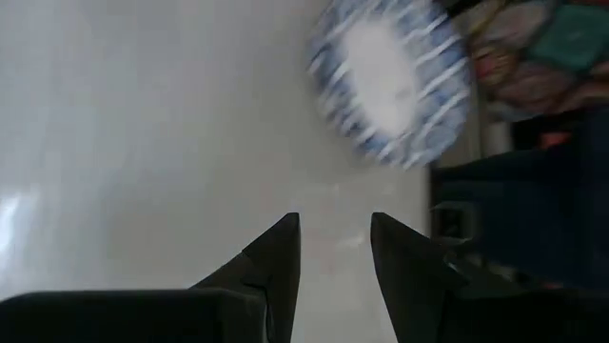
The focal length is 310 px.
Who's farther from the camera here, the point at (109,18) or the point at (451,45)?
A) the point at (451,45) B) the point at (109,18)
A

Say which is nearer to the lens: the point at (324,184) or the point at (163,213).
A) the point at (324,184) B) the point at (163,213)
B

Please tell me the depth of the blue-rimmed bowl @ (390,81) as seen from the camera.
A) 24.2in B) 13.7in
B

